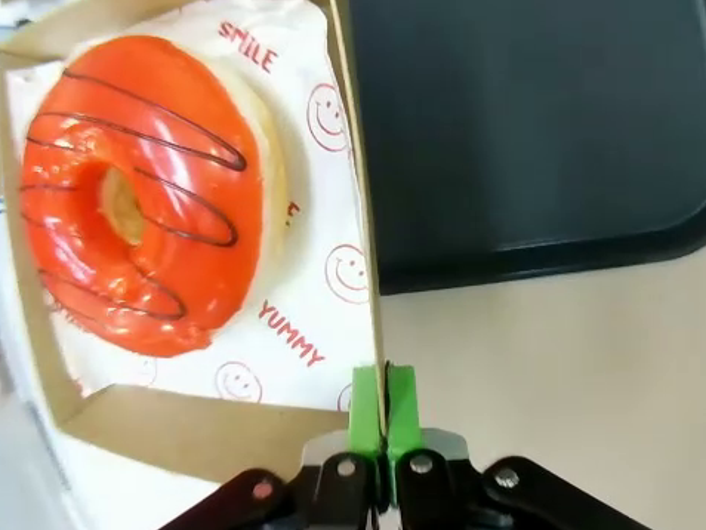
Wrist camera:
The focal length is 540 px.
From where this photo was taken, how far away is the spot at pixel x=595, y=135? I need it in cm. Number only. 24.7
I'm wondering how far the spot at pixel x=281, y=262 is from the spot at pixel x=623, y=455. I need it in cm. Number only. 25.0
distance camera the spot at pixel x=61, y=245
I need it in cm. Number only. 13.6
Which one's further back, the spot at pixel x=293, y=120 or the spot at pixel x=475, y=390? spot at pixel x=475, y=390
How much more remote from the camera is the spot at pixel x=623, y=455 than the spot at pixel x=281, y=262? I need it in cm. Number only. 13.0
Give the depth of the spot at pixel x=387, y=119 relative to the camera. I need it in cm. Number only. 28.2
